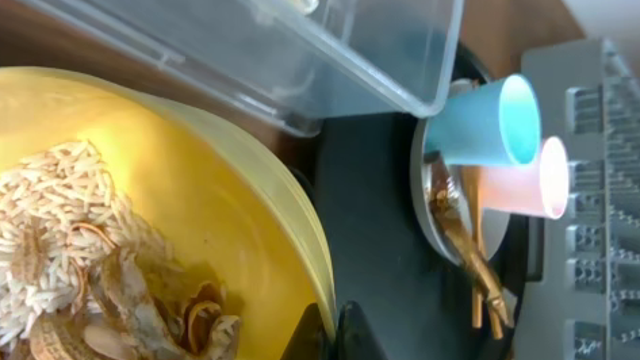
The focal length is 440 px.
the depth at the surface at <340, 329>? 8.0 cm, roughly.
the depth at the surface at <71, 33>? 21.3 cm, roughly.
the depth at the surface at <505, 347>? 47.5 cm, roughly.
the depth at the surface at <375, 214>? 36.0 cm, roughly.
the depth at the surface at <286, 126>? 29.8 cm, roughly.
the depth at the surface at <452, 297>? 43.8 cm, roughly.
